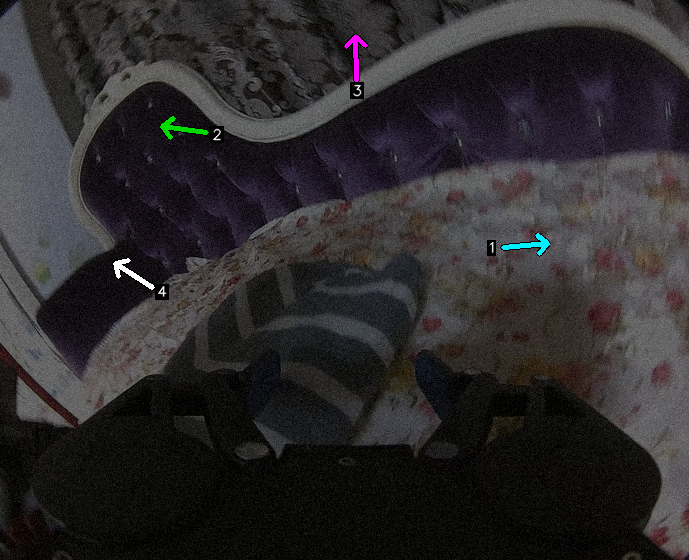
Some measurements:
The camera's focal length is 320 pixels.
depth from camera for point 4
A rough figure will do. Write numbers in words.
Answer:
six hundred six millimetres
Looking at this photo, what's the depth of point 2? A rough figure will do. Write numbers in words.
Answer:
five hundred forty-five millimetres
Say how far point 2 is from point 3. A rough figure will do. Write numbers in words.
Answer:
four hundred forty-nine millimetres
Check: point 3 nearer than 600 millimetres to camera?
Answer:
yes
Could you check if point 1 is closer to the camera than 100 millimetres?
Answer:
no
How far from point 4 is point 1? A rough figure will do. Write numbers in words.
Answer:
seven hundred ninety-nine millimetres
